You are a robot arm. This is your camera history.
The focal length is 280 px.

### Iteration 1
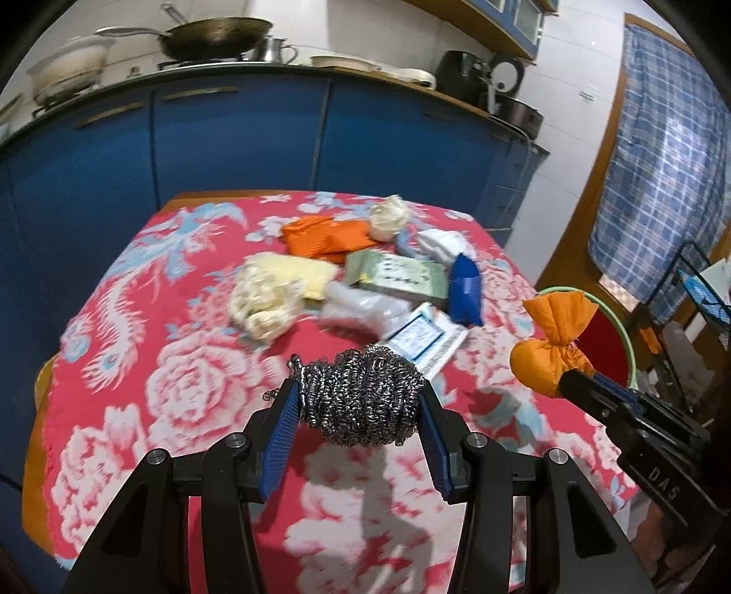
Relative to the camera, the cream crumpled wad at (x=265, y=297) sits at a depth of 200 millimeters.

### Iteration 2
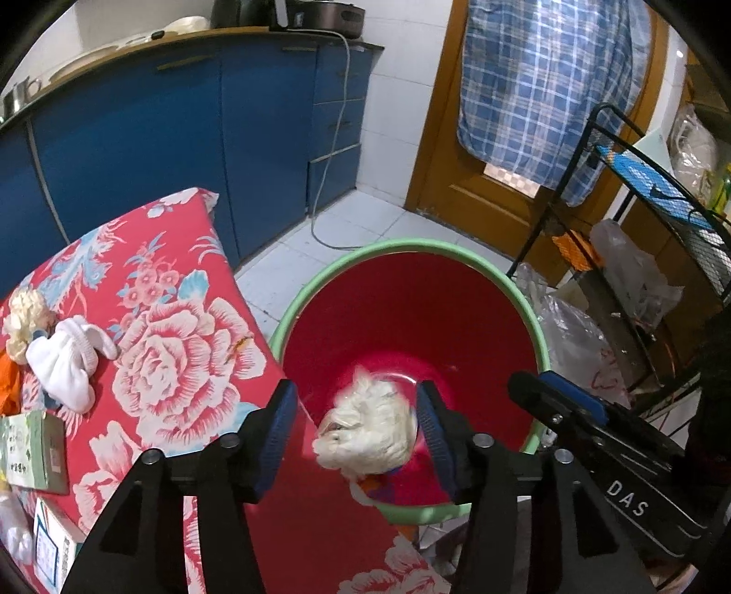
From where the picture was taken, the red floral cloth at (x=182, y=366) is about 155 millimeters away.
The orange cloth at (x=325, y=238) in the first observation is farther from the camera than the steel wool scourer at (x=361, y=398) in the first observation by 180 millimeters.
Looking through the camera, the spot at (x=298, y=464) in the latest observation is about 132 millimeters away.
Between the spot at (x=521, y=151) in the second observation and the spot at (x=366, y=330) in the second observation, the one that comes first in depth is the spot at (x=366, y=330) in the second observation.
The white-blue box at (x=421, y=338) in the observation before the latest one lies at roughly 219 millimeters from the camera.
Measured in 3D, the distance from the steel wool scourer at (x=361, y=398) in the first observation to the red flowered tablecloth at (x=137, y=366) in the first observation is 190 millimeters.
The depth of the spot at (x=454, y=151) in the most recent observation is 1018 millimeters.
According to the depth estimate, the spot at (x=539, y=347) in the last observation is 217 millimeters from the camera.
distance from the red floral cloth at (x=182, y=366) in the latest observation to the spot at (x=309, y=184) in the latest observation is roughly 1041 millimeters
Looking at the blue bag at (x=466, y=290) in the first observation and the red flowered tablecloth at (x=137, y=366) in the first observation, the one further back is the blue bag.
